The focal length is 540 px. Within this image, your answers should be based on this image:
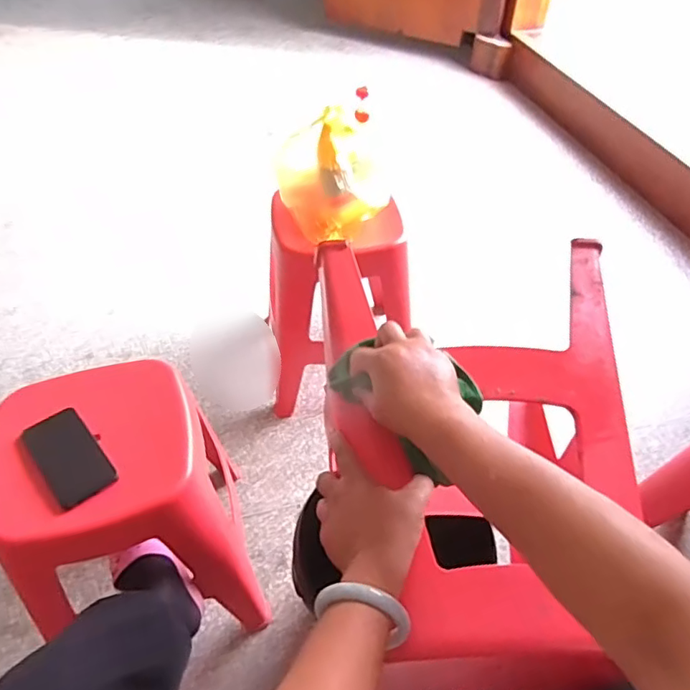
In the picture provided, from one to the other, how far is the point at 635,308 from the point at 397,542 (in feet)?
5.799

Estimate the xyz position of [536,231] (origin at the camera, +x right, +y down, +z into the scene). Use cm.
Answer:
(81.9, -48.7, 233.1)

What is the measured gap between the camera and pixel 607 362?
0.613 m

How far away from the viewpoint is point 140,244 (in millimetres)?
1883

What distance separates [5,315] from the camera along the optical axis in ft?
5.050

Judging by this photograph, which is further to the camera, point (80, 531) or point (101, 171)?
point (101, 171)

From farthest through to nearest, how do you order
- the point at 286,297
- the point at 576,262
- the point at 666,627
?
the point at 286,297
the point at 576,262
the point at 666,627

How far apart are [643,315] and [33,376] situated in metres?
1.891

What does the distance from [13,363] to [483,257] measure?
6.134 feet

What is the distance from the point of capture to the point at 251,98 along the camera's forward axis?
2.628 meters

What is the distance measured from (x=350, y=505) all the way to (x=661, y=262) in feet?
5.932

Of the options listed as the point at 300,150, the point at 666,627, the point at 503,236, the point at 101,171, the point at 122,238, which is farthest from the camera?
the point at 503,236

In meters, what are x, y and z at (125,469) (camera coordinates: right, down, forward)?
(-0.302, 0.171, 0.748)

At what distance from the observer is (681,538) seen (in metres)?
1.161

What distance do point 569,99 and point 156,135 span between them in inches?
70.10

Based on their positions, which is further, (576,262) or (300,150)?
(300,150)

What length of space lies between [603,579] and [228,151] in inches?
88.94

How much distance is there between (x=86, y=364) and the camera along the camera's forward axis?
1.463 meters

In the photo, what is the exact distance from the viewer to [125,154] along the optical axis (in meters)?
2.243

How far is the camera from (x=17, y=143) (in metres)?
2.248

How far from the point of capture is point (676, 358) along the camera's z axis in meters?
1.663

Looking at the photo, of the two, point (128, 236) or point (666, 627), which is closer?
point (666, 627)

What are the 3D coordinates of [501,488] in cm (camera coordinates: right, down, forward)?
(11.2, 10.3, 39.1)
